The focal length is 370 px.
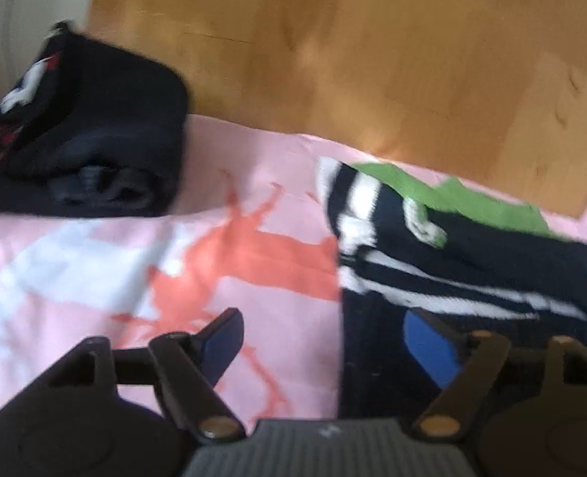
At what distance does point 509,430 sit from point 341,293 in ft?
0.603

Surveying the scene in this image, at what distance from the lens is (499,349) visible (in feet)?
0.278

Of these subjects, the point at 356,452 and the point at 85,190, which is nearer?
the point at 356,452

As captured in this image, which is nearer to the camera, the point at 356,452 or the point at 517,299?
the point at 356,452

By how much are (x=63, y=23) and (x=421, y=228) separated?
14.98 inches

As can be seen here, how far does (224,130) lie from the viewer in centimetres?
40.7

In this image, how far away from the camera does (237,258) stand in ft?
0.802

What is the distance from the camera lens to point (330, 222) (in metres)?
0.298

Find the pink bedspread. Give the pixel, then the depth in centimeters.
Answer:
(120, 265), 21.5 centimeters

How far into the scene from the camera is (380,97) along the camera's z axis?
1.387 feet

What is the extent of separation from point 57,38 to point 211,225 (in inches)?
9.40

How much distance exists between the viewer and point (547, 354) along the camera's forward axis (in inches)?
3.01

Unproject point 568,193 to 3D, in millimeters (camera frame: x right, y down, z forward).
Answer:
(410, -66, 446)

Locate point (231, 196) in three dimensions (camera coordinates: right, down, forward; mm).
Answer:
(-51, -34, 300)

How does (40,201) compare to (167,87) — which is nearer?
(40,201)

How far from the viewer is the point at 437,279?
25.3cm

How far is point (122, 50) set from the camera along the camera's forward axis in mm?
294

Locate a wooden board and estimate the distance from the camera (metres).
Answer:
(360,19), 0.369 metres

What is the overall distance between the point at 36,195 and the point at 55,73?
112mm
